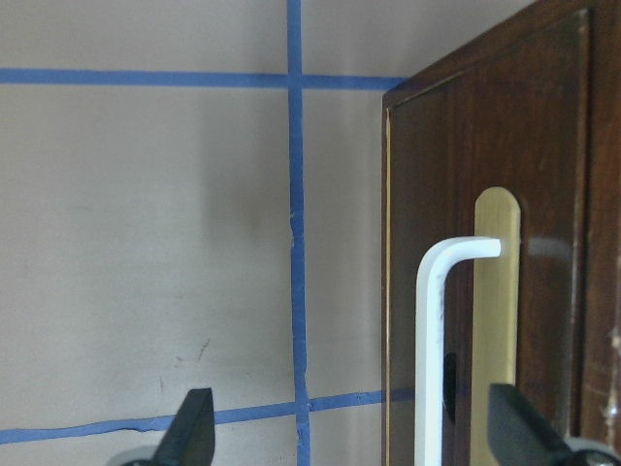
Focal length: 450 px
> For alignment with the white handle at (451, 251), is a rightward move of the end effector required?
Yes
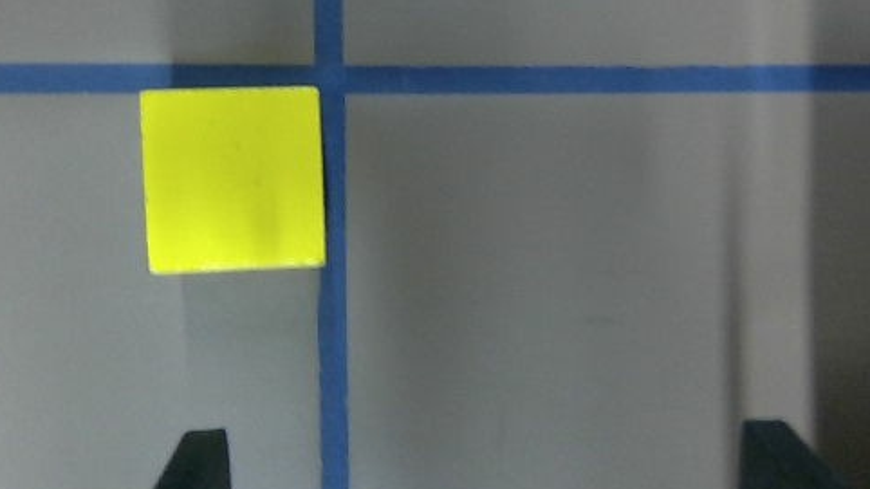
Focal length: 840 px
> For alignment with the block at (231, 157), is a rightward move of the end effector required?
No
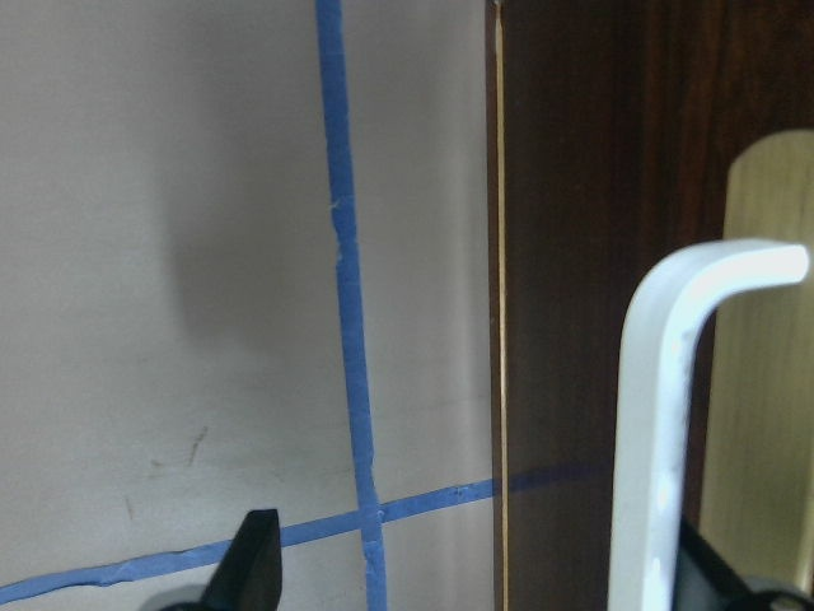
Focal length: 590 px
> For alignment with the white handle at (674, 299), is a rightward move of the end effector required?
Yes
